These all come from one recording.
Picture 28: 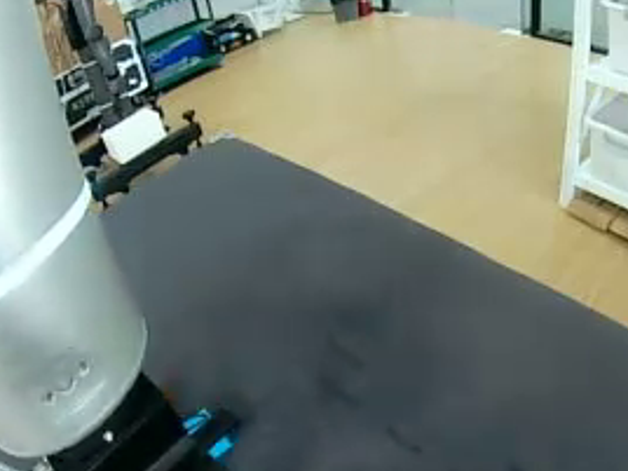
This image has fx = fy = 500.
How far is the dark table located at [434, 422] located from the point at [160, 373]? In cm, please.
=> About 29 cm.
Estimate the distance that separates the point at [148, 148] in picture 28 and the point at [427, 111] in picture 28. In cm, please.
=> About 137 cm.
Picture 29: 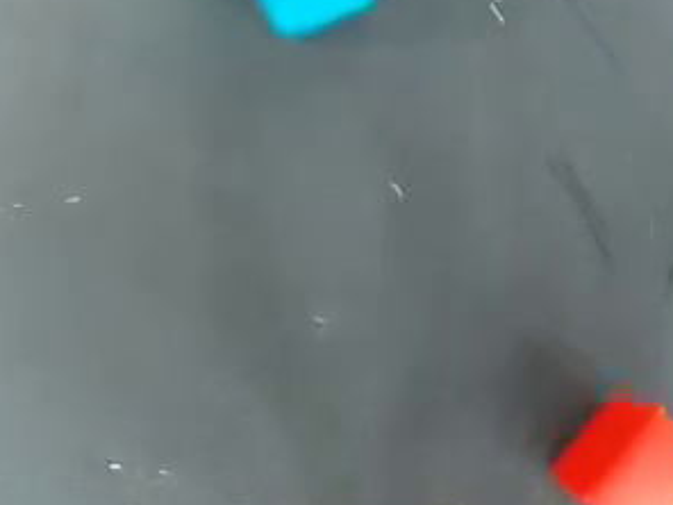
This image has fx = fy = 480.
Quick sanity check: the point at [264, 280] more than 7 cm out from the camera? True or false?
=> True.
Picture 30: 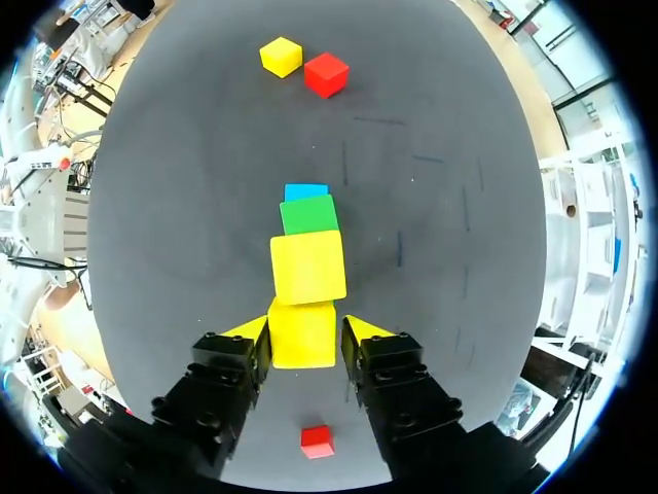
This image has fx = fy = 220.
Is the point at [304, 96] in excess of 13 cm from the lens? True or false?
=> True.
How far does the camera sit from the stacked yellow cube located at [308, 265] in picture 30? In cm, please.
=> About 9 cm.
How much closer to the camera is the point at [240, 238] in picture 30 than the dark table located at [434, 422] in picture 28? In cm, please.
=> 20 cm.
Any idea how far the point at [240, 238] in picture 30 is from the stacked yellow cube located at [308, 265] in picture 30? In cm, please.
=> About 11 cm.
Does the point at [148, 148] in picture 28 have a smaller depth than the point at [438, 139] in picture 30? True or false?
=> False.
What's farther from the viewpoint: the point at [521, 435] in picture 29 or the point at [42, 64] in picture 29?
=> The point at [42, 64] in picture 29.
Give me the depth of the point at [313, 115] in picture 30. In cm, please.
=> About 18 cm.
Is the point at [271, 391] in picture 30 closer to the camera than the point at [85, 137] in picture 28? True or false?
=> True.
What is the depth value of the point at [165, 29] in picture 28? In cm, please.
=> About 354 cm.
